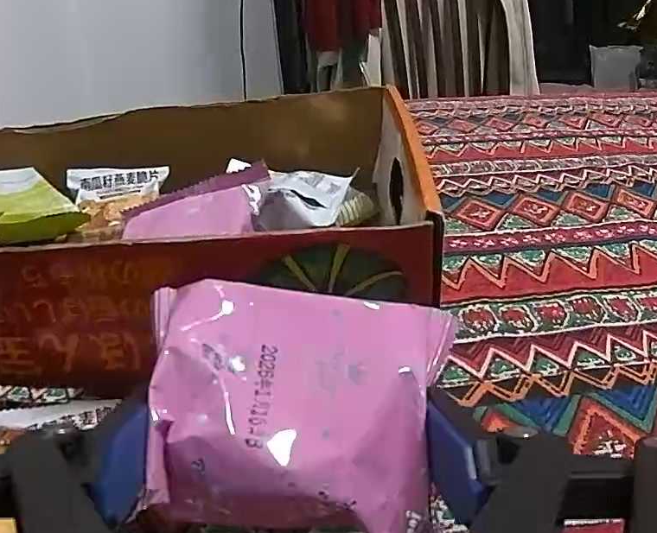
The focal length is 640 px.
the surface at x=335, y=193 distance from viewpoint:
288 millimeters
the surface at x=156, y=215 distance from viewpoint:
278 millimeters
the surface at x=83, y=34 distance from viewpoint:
1779 millimeters
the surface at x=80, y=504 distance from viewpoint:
71 millimeters
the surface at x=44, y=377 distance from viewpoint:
237 millimeters
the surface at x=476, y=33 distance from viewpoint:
1546 millimeters
